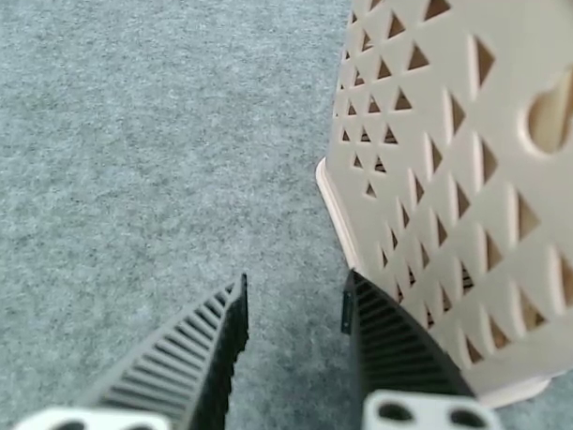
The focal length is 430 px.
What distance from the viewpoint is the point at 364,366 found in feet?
0.286

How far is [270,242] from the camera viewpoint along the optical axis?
0.628 ft

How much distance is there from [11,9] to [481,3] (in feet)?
0.871

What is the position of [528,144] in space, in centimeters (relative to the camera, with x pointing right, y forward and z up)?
(4.5, 8.1, 1.3)

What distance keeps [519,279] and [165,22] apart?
24.0 cm

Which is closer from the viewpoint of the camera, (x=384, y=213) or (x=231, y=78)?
(x=384, y=213)

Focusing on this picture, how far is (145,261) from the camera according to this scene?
18.1cm

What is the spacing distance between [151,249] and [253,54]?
0.132 metres

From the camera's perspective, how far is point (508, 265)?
0.306 feet

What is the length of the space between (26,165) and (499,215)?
0.195m

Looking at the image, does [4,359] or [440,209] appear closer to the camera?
[440,209]

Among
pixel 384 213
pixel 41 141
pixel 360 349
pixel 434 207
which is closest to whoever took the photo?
pixel 360 349

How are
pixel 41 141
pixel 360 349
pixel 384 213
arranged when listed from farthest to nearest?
pixel 41 141
pixel 384 213
pixel 360 349

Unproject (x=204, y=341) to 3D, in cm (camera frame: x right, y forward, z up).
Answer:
(-1.9, 9.8, -2.9)

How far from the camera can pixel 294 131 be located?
0.730 ft

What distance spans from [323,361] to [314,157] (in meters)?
0.098

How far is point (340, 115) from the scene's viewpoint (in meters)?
0.171

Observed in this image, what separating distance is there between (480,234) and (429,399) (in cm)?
4.3

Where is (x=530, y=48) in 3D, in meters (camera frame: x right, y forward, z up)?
(0.043, 0.076, 0.030)

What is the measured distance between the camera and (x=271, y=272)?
18.5 cm

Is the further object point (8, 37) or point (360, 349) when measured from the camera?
point (8, 37)

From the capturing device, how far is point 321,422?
0.162 metres

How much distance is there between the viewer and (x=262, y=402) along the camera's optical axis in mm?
162
